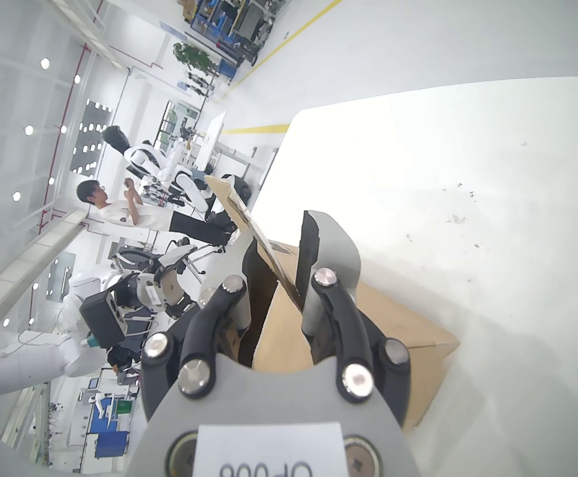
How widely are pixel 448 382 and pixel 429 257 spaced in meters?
0.14

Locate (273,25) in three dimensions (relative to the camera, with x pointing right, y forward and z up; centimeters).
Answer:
(-18.2, 410.8, 402.9)

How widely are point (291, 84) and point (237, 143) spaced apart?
1.45m

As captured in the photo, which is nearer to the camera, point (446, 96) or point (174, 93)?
point (446, 96)

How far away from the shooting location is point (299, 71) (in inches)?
93.97

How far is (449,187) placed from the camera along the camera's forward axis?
276mm

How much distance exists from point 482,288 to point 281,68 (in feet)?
11.56

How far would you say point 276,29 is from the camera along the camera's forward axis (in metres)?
3.78

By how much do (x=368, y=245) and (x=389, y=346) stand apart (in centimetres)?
30.6

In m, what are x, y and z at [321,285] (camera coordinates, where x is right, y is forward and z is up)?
(0.015, 0.087, -0.023)

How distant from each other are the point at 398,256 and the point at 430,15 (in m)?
1.63

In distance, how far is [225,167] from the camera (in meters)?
3.78

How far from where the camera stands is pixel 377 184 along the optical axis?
37.9cm

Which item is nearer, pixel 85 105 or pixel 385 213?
pixel 385 213

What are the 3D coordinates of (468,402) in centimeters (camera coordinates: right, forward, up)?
(19.3, 19.8, -18.3)

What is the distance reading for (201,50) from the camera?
559.8cm

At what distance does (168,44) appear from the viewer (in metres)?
6.00

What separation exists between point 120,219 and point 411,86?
250.9cm

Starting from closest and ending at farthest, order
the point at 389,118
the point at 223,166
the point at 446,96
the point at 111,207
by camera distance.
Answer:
the point at 446,96
the point at 389,118
the point at 111,207
the point at 223,166

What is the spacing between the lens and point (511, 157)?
0.22 m

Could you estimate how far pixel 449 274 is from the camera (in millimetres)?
251

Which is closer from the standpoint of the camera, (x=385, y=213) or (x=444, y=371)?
(x=444, y=371)

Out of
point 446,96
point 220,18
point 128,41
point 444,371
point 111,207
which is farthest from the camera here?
point 128,41
